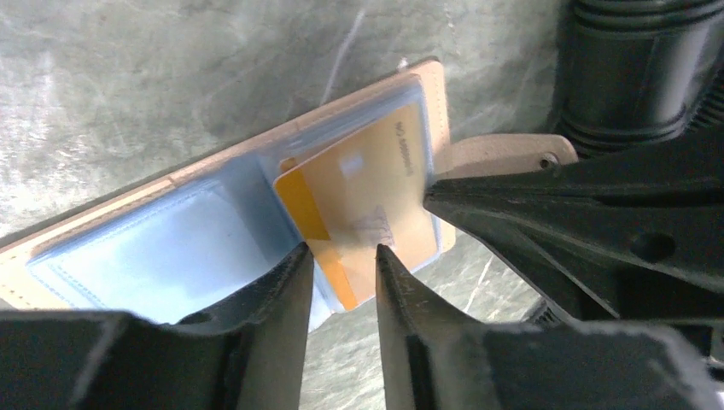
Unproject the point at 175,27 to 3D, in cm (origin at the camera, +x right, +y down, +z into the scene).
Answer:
(-4.9, -4.7, 9.6)

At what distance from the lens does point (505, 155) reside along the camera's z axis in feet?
0.494

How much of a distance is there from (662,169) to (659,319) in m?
0.046

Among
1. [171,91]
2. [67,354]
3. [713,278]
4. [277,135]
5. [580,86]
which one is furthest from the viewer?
[580,86]

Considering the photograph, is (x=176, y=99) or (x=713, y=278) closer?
(x=713, y=278)

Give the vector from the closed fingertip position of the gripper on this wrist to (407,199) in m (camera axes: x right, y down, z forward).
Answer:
(0.026, -0.021, 0.008)

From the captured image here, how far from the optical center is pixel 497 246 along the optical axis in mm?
153

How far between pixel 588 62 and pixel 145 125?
6.20 inches

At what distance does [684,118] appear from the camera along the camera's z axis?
14.6cm

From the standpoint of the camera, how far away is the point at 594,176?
4.48 inches

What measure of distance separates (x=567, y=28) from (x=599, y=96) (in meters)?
0.036

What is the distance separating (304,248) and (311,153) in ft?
0.113

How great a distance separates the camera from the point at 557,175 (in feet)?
0.403

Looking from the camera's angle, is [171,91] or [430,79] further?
[430,79]

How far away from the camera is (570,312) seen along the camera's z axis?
14.6cm

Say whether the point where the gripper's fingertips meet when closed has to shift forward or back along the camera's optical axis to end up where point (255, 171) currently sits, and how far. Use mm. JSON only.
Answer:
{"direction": "back", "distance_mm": 21}

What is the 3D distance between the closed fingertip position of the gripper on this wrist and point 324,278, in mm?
19

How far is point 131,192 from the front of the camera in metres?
0.114

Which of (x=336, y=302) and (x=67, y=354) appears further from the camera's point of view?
(x=336, y=302)

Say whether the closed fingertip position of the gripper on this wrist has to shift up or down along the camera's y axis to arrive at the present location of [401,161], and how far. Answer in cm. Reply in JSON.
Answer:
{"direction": "up", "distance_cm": 3.6}

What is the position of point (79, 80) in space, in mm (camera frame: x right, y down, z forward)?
(-72, -32, 93)

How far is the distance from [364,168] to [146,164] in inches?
2.86

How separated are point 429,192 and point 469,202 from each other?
22 mm

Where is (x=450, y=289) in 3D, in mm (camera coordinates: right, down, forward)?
(56, 51, 230)

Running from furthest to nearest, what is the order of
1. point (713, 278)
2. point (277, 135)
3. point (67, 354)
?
point (277, 135) → point (713, 278) → point (67, 354)

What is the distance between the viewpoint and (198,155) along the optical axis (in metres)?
0.117

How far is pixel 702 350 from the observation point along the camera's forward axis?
3.95 inches
